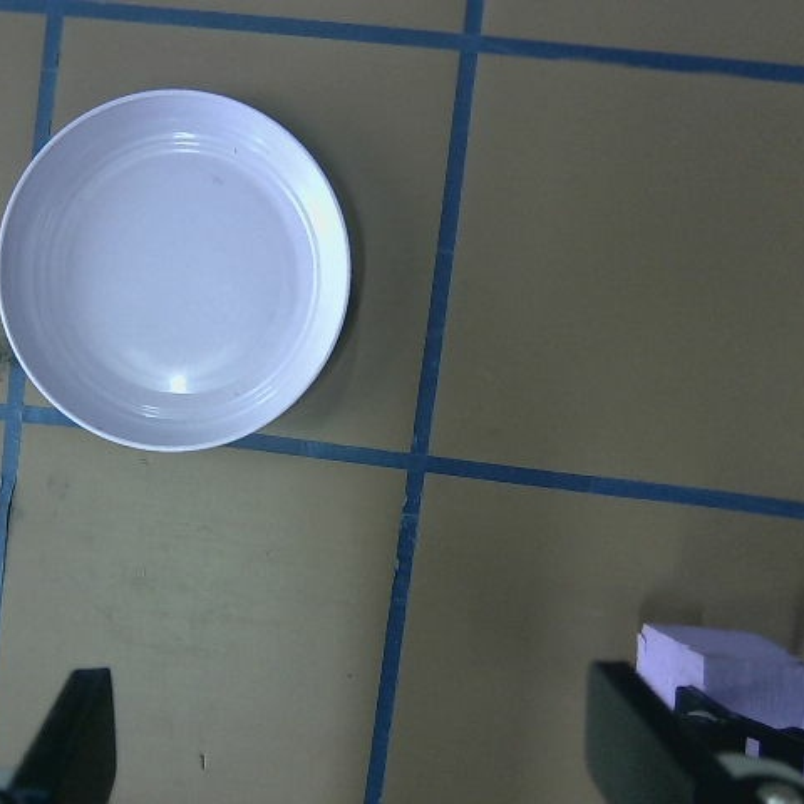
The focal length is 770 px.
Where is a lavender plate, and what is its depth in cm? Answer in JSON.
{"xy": [175, 267], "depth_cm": 44.7}
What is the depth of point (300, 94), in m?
0.44
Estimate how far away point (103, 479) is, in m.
0.46
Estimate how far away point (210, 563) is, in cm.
45.6
